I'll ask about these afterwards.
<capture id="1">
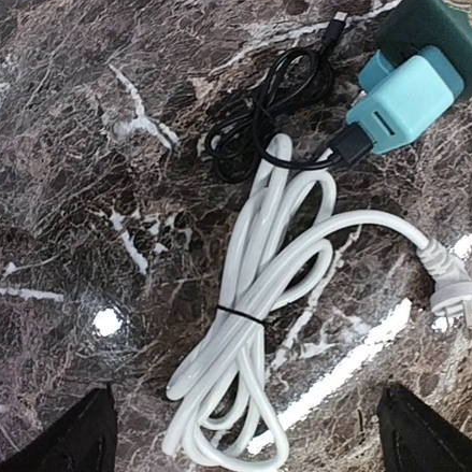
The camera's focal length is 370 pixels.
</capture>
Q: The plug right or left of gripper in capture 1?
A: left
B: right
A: B: right
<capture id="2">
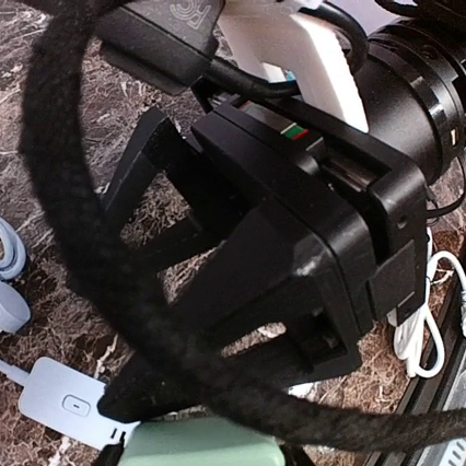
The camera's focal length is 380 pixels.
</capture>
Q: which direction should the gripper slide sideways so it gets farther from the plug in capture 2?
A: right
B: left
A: A: right
